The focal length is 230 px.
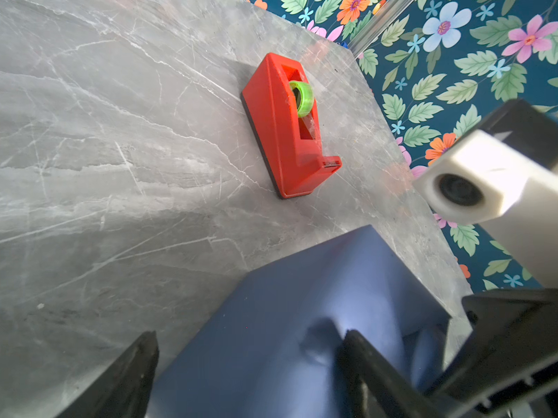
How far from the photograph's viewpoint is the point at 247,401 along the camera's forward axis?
75mm

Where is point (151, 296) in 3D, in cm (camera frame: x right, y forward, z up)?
(-10.0, 17.0, -6.4)

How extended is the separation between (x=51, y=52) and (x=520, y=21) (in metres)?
0.775

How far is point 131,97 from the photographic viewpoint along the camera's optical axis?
218 millimetres

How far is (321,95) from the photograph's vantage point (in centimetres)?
47.6

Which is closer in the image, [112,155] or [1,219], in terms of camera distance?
[1,219]

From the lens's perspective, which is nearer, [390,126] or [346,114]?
[346,114]

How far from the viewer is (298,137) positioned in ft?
0.896

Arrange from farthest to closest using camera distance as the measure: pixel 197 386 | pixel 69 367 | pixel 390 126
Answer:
pixel 390 126
pixel 69 367
pixel 197 386

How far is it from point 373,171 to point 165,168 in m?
0.410

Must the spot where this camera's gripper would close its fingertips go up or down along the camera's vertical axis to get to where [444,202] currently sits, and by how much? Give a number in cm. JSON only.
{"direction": "up", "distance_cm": 5.5}

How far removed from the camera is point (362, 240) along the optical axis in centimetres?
13.6

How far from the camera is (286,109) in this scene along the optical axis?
27.2 cm

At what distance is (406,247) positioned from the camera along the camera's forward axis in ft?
1.524

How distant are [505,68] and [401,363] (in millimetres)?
684

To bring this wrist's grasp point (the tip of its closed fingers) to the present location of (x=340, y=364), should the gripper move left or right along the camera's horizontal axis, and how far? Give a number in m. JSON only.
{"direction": "right", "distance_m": 0.035}

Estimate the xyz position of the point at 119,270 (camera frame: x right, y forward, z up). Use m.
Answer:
(-0.121, 0.163, -0.043)

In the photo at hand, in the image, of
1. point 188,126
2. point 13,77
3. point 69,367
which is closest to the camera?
point 69,367

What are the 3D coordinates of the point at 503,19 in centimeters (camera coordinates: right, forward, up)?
(44.8, 53.6, 35.9)

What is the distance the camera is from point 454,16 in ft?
1.916

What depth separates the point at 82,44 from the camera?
204 mm

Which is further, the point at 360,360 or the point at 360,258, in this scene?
the point at 360,258

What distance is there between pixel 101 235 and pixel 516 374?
23.2cm

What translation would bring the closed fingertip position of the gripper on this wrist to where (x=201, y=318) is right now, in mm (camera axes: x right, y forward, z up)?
(-54, 96, -34)

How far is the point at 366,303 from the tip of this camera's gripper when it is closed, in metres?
0.057

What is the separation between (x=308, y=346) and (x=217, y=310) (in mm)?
131

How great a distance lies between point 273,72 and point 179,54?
12.0cm
